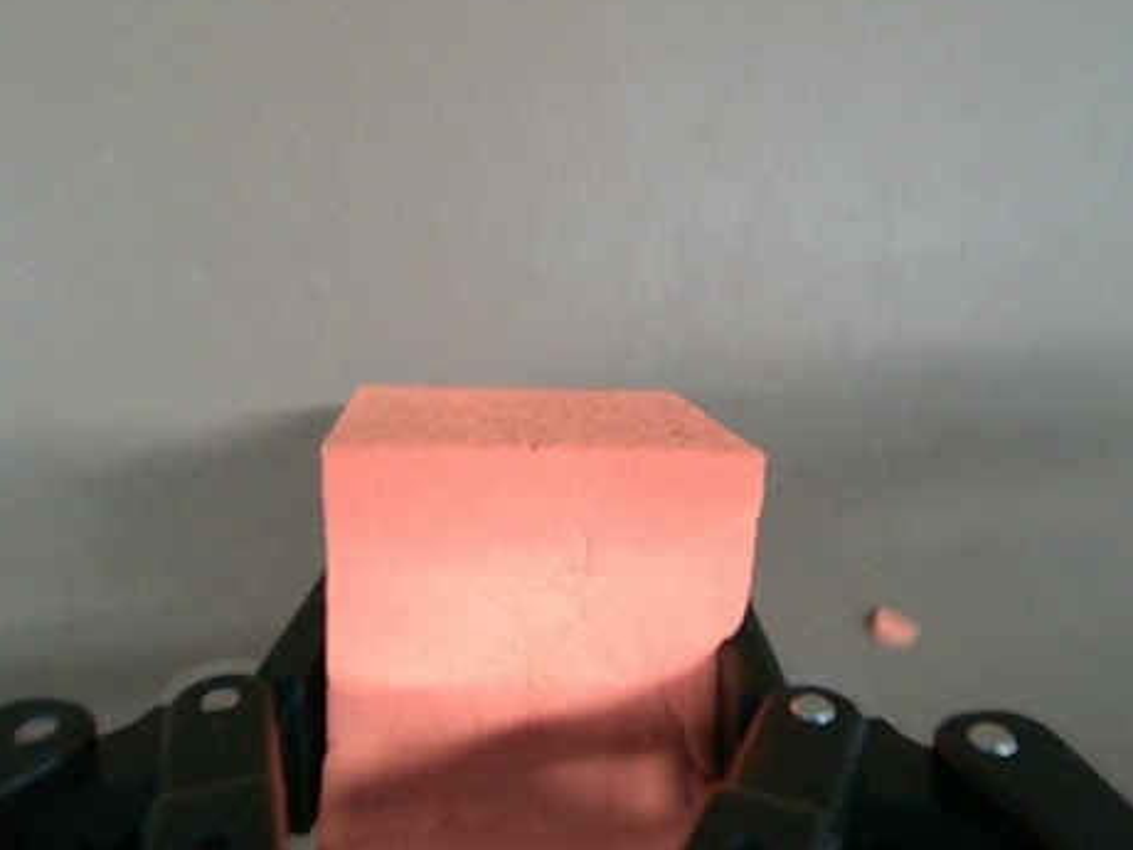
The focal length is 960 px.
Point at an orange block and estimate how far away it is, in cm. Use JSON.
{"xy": [545, 550], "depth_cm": 12.2}
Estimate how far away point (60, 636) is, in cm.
19.0
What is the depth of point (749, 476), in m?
0.124
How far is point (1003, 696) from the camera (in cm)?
22.9
